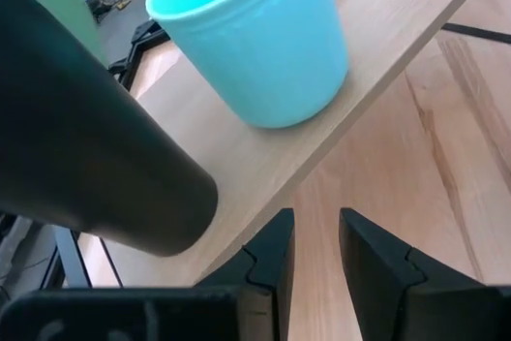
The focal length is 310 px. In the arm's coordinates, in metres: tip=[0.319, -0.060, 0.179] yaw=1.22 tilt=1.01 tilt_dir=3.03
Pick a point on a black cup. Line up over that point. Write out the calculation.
Black cup: pixel (83, 168)
Going straight down, the gripper lands at: (384, 319)
Offset right in the image ≈ -0.084 m
Offset up in the image ≈ 0.023 m
Image right, in the arm's axes = (cos(yaw), sin(yaw)) = (cos(1.22), sin(1.22)) = (0.344, 0.939)
Image up, in the arm's axes = (-sin(yaw), cos(yaw)) = (-0.939, 0.344)
Move = offset right · image right + offset up · image up = -0.084 · (0.344, 0.939) + 0.023 · (-0.939, 0.344) = (-0.050, -0.071) m
New position = tip + move = (0.319, -0.060) + (-0.050, -0.071) = (0.269, -0.131) m
Distance to move = √((-0.050)² + (-0.071)²) = 0.087 m
Lined up to begin with (within 0.02 m)? 0.087 ≥ 0.02, so no
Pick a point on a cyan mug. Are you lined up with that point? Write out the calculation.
Cyan mug: pixel (259, 40)
Going straight down, the gripper lands at: (384, 319)
Offset right in the image ≈ -0.013 m
Offset up in the image ≈ 0.076 m
Image right, in the arm's axes = (cos(yaw), sin(yaw)) = (cos(1.22), sin(1.22)) = (0.344, 0.939)
Image up, in the arm's axes = (-sin(yaw), cos(yaw)) = (-0.939, 0.344)
Move = offset right · image right + offset up · image up = -0.013 · (0.344, 0.939) + 0.076 · (-0.939, 0.344) = (-0.076, 0.014) m
New position = tip + move = (0.319, -0.060) + (-0.076, 0.014) = (0.243, -0.046) m
Distance to move = √((-0.076)² + 0.014²) = 0.077 m
Lined up (within 0.02 m)? 0.077 ≥ 0.02, so no
